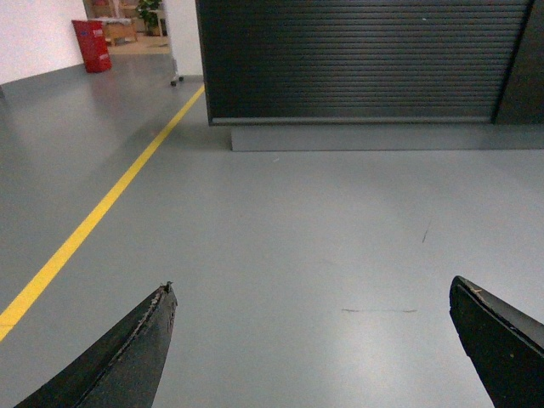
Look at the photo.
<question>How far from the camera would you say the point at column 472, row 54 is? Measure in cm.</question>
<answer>145.5 cm</answer>
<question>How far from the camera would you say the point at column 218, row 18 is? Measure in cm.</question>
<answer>140.2 cm</answer>
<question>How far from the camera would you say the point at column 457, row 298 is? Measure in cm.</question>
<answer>9.5 cm</answer>
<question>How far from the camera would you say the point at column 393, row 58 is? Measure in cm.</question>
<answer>146.4 cm</answer>
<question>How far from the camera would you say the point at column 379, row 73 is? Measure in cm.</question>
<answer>149.3 cm</answer>
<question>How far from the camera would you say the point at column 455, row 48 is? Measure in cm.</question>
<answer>144.3 cm</answer>
